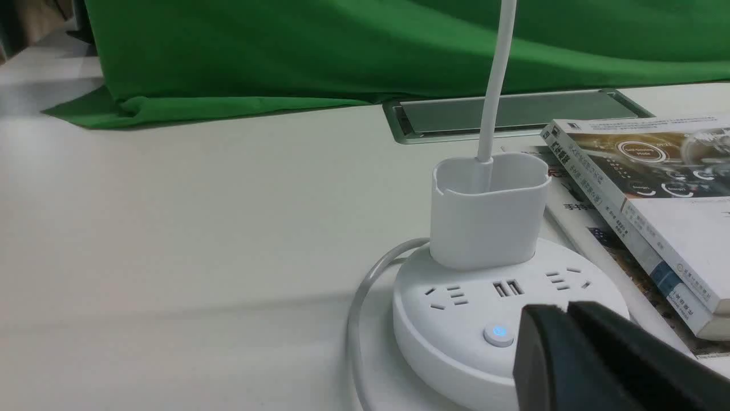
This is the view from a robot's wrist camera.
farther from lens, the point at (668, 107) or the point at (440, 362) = the point at (668, 107)
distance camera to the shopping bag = no shopping bag visible
